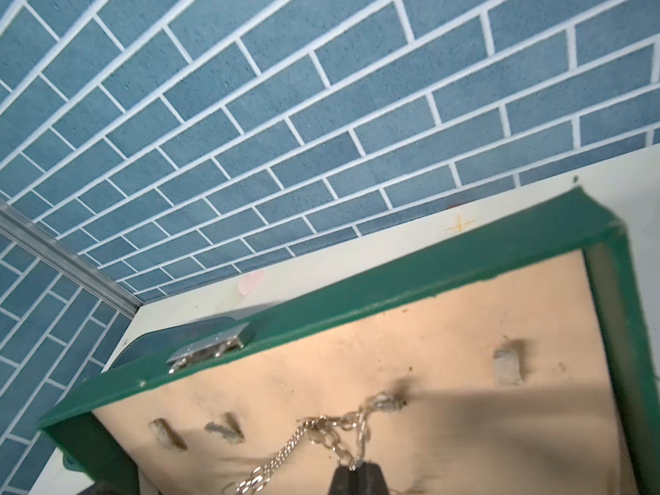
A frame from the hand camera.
(1) At what distance from the camera does the surface at (284, 188) appear?
Solution: 49.0 cm
(2) Of the surface at (199, 38) and the surface at (36, 309), which lies nearer to the camera?
Solution: the surface at (199, 38)
(3) How far apart, point to point, are the surface at (36, 309) and the surface at (444, 40)?
Solution: 75.9 cm
(4) Depth check: which is nearer the camera, the surface at (396, 290) or the surface at (294, 368)?
Solution: the surface at (396, 290)
(5) depth from camera for the surface at (255, 366)
Solution: 13.3 cm
